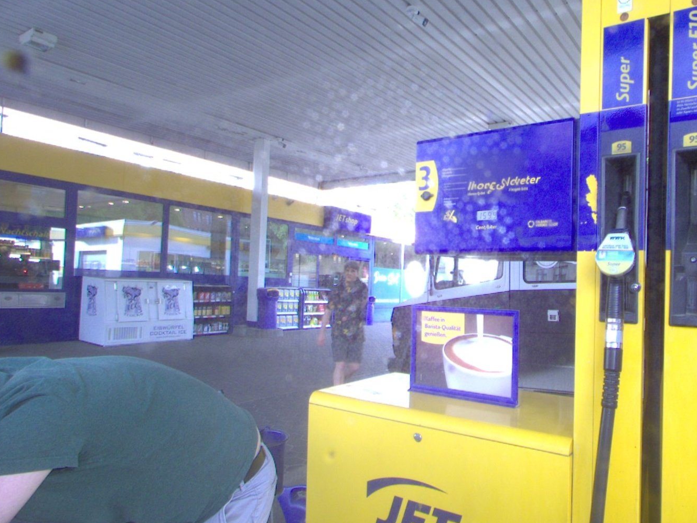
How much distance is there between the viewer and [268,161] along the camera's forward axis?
42.2 feet

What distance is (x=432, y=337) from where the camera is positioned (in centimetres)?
609

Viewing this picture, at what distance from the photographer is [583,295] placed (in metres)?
1.40

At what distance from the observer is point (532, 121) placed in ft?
4.07

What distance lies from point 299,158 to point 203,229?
204 inches

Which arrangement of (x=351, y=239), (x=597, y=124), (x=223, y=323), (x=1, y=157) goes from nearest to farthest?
(x=597, y=124) → (x=1, y=157) → (x=223, y=323) → (x=351, y=239)

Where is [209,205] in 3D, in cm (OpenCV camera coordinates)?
(-321, -126, 1257)

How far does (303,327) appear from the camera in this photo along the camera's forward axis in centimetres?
1432

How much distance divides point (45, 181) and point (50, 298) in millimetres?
2060

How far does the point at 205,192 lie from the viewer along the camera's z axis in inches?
492

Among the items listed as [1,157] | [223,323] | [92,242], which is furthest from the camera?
[223,323]

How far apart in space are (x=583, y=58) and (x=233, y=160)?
14680 millimetres

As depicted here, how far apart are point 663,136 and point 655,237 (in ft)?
0.93

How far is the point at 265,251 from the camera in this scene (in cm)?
1281

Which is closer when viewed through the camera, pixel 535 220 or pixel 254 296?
pixel 535 220

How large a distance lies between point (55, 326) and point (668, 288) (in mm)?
10909

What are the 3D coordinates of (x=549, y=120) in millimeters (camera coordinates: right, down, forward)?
(490, -329, 1209)

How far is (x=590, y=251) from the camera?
1.14 metres

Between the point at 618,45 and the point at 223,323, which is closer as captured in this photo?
the point at 618,45

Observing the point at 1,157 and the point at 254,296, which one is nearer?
the point at 1,157

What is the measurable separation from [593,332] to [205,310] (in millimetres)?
9131

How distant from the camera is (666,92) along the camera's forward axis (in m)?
1.11

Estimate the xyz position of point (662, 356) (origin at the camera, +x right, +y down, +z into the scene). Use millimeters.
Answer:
(2881, 840, 4424)
